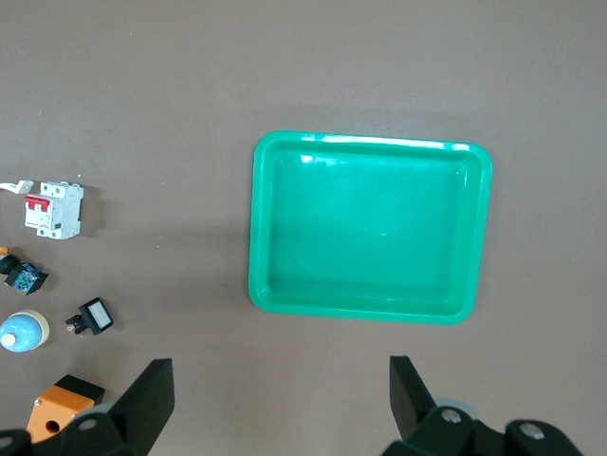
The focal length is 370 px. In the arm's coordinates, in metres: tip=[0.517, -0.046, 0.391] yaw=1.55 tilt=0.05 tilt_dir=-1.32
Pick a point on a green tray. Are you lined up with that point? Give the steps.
Green tray: pixel (367, 223)
Where the gripper would land: (309, 234)
Offset right in the image ≈ 0.087 m
Offset up in the image ≈ 0.016 m
Image right, in the arm's axes = (cos(yaw), sin(yaw)) = (cos(1.55), sin(1.55)) = (0.021, 1.000)
Image up, in the arm's axes = (-sin(yaw), cos(yaw)) = (-1.000, 0.021)
Move = offset right * image right + offset up * image up = 0.087 * (0.021, 1.000) + 0.016 * (-1.000, 0.021) = (-0.014, 0.087) m
Target = tip + move = (0.517, -0.046) + (-0.014, 0.087) = (0.503, 0.041) m
Distance to move = sqrt((-0.014)^2 + 0.087^2) = 0.088 m
Lined up (within 0.02 m)? 0.088 >= 0.02, so no
